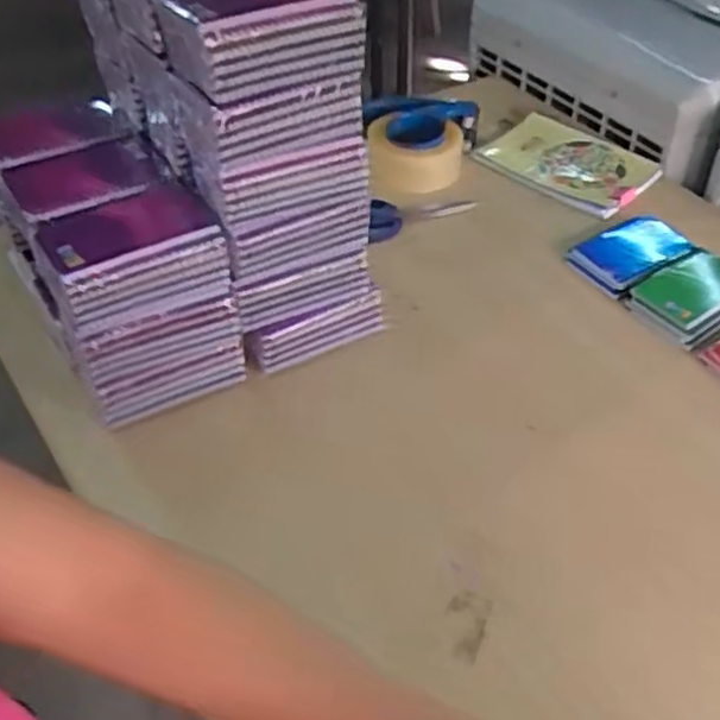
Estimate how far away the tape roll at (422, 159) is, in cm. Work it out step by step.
Edges: (367, 151), (464, 151)
Real size ≈ 12.9 cm
Apparent size = 464 - 367 = 97 px
Focal length ≈ 790 px
Depth = focal length · real size / apparent size = 790 · 12.9 / 97 = 105.1 cm
